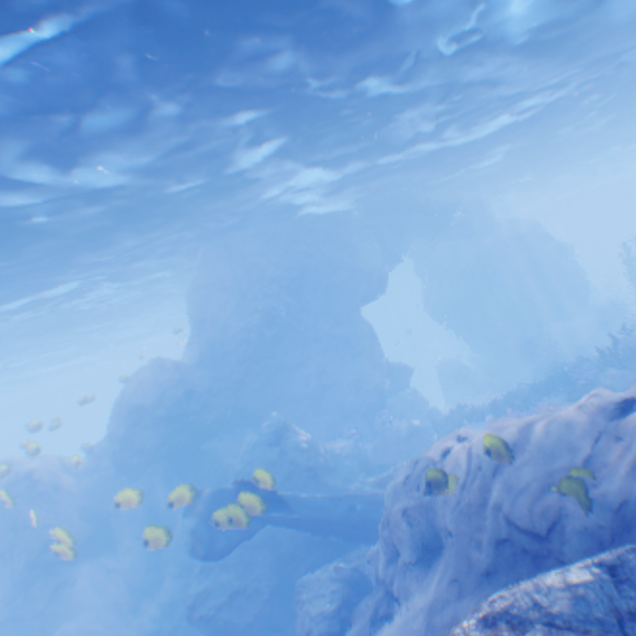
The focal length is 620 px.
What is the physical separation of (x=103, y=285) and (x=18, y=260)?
782 centimetres

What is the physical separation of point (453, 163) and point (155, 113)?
17.7 m

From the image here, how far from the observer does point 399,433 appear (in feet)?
78.1

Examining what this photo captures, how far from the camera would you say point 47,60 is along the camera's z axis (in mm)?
10998

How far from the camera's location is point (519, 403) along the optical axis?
24.2 m

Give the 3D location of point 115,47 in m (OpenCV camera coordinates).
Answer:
(-3.37, -4.67, 11.15)

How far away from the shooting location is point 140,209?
20376 mm

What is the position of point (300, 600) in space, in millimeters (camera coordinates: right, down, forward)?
(-269, 6405, 14483)

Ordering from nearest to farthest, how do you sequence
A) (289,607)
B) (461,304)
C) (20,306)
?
(289,607) < (20,306) < (461,304)

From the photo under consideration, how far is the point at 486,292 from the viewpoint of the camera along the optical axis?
39.1 meters

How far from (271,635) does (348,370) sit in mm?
13451

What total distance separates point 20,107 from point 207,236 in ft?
48.0

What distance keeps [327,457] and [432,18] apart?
14.6m

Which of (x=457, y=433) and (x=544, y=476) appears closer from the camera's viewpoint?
(x=544, y=476)

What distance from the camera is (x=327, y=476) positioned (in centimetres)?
2140

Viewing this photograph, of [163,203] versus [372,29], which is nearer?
[372,29]

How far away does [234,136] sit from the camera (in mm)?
16783

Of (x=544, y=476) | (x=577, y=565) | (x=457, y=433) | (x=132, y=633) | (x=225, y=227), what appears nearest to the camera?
(x=577, y=565)

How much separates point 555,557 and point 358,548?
8.95 meters

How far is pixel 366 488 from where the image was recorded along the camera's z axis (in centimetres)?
1801

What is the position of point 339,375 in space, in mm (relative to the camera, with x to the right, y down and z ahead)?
(1195, 2640, 28791)

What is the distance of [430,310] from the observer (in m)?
41.6

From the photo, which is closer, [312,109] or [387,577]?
[387,577]
